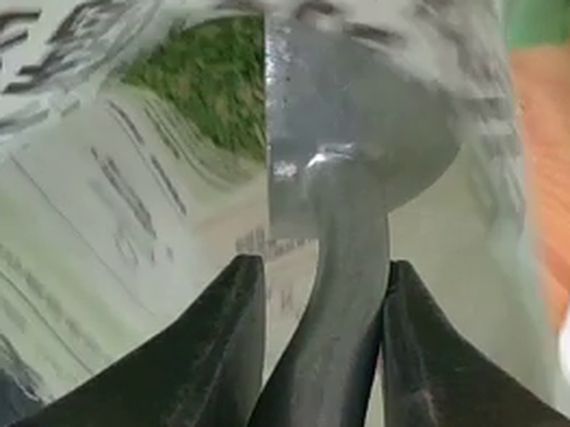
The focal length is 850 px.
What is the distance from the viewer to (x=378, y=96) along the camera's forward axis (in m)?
0.141

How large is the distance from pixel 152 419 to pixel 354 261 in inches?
2.01

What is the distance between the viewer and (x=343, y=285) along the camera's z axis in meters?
0.122

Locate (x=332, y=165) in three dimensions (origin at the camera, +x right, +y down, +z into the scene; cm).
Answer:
(0.8, -0.8, 14.1)

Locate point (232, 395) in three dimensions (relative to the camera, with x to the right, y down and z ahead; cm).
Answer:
(-0.6, 2.2, 10.6)

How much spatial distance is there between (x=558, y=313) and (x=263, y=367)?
24.9cm

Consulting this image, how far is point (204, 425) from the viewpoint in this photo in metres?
0.089

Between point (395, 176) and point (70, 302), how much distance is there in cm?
6.7

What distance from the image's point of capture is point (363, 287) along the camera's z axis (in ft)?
0.402

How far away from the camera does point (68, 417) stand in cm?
8.3

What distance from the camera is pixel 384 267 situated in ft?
0.418

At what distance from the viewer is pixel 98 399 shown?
88 mm

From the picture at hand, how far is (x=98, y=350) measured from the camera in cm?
16.4

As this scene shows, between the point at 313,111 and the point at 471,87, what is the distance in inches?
1.14

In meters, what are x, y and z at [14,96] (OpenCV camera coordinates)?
(-0.043, -0.019, 0.139)

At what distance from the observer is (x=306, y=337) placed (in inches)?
4.58
